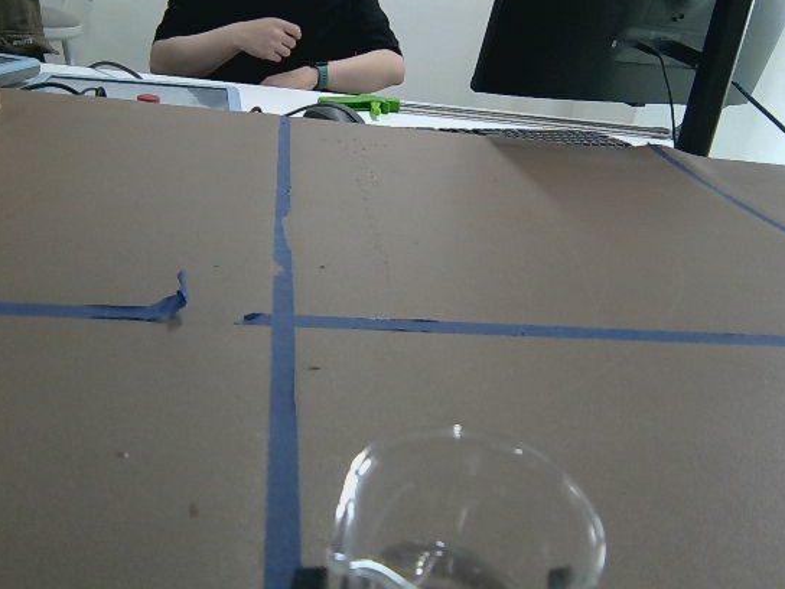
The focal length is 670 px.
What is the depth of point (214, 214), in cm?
40.7
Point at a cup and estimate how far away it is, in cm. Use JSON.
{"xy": [446, 508], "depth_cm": 20.7}
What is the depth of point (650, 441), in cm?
25.6
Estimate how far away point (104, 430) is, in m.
0.222
